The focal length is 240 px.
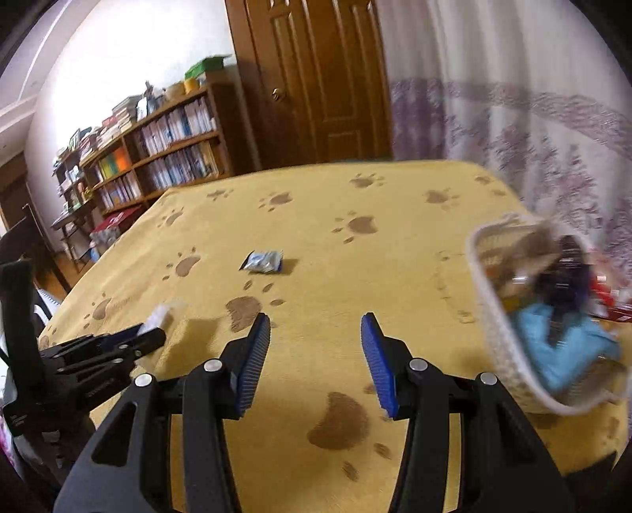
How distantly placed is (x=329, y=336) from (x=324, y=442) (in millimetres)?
90

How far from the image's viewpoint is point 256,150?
4.362ft

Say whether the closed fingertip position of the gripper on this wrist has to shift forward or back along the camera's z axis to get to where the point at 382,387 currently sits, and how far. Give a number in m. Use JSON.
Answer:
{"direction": "back", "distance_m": 0.053}

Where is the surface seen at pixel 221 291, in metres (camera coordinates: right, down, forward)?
(-0.107, 0.038, 0.262)

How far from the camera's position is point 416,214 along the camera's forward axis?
1.022 feet

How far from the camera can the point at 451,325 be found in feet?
0.59

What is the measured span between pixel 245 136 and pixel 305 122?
14.51 inches

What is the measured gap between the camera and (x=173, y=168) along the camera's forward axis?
129.1 cm

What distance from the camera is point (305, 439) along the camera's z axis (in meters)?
0.13

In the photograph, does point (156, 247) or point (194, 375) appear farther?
point (156, 247)

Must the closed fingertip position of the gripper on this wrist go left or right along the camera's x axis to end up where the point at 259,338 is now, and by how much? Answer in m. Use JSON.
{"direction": "left", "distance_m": 0.024}

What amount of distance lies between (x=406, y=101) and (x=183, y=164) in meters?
1.28

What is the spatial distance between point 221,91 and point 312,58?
19.77 inches

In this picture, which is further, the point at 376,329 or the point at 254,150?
the point at 254,150

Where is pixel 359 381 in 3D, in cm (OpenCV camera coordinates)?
(3.3, 9.1, 16.2)

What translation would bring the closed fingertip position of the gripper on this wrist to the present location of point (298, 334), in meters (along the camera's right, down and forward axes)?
(-0.015, 0.030, 0.075)

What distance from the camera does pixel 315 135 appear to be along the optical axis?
123.0 centimetres

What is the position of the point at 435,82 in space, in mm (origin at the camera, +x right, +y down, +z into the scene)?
(434, -629, 616)

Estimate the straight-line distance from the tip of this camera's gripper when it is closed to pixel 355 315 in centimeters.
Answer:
8.9

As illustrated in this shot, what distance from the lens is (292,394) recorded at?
162mm

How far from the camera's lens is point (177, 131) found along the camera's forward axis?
112.9 centimetres

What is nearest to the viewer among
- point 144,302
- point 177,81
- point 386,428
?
point 386,428

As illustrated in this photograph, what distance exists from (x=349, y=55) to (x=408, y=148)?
61.4cm

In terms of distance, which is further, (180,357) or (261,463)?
(180,357)

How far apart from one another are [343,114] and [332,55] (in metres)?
0.35

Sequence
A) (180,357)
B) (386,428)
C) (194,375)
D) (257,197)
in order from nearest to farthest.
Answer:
(194,375) → (386,428) → (180,357) → (257,197)

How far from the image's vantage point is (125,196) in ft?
4.88
